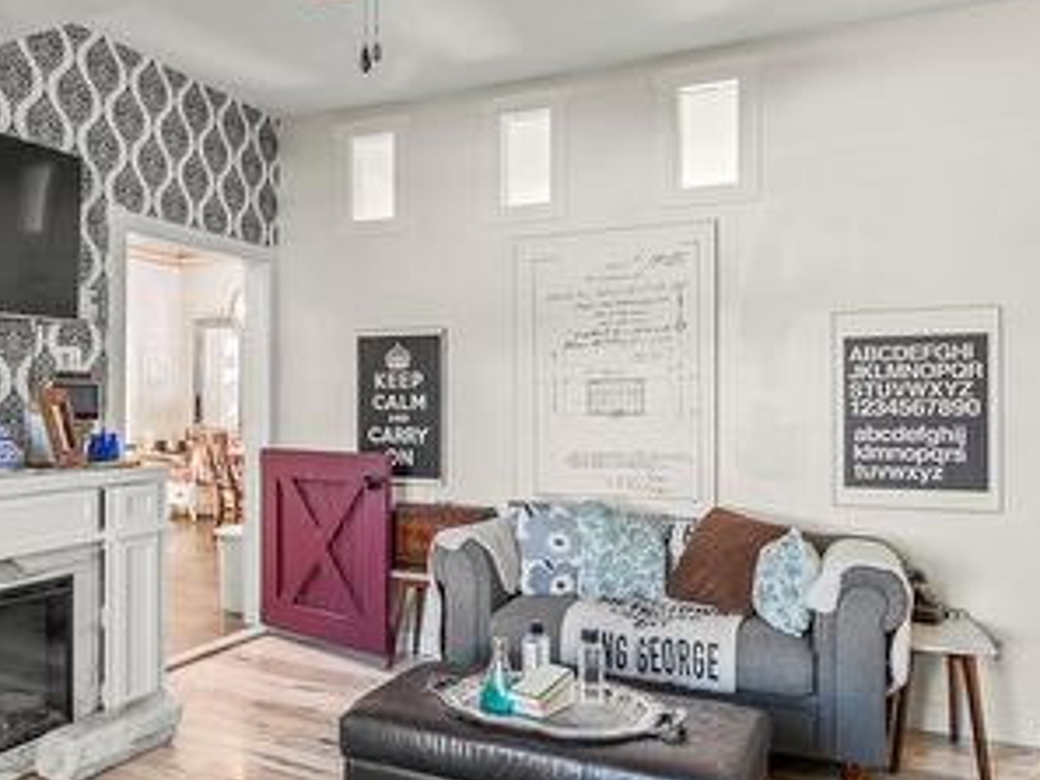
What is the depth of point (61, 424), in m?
3.205
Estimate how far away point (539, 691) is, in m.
2.268
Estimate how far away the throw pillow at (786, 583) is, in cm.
300.8
